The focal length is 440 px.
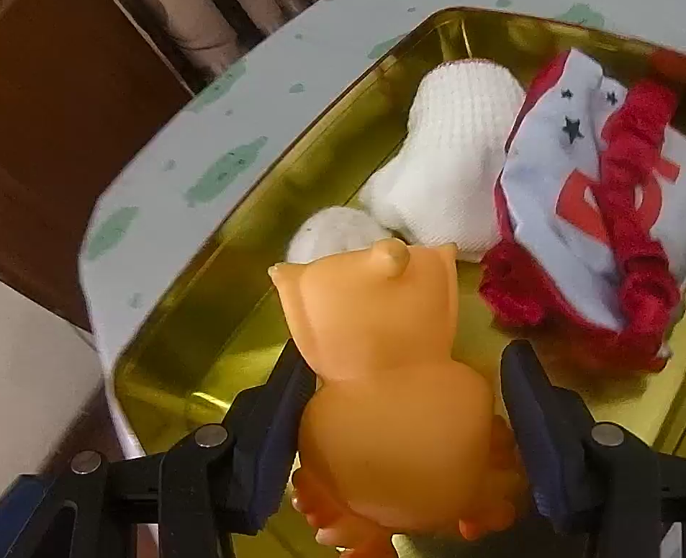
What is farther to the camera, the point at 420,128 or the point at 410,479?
the point at 420,128

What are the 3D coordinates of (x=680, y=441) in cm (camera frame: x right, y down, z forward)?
(10.5, 5.7, 10.6)

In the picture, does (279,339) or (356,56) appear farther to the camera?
(356,56)

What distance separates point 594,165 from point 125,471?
150 millimetres

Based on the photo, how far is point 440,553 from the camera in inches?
5.09

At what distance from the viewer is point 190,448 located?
78 millimetres

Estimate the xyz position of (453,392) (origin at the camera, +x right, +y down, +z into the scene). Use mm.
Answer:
(23, 25, 92)

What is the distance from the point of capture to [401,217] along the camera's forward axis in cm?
16.3

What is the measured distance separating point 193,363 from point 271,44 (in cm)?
30.0

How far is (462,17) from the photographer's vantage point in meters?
0.183

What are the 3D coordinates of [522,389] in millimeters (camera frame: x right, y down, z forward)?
(39, 25, 90)

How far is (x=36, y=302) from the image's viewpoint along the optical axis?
0.823m

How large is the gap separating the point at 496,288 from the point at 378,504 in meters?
0.079

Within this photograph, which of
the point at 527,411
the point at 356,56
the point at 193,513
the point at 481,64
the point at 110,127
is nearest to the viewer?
the point at 193,513

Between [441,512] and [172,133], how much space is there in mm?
362

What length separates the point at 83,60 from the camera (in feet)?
2.026

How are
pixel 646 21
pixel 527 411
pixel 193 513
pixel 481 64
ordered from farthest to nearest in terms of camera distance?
1. pixel 646 21
2. pixel 481 64
3. pixel 527 411
4. pixel 193 513

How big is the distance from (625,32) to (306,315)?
25.1cm

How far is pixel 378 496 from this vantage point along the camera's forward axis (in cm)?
8.7

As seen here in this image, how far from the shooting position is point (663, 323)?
0.309 feet

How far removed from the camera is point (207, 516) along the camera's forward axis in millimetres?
61

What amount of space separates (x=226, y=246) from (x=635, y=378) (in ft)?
0.529

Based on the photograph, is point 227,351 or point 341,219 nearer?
point 341,219
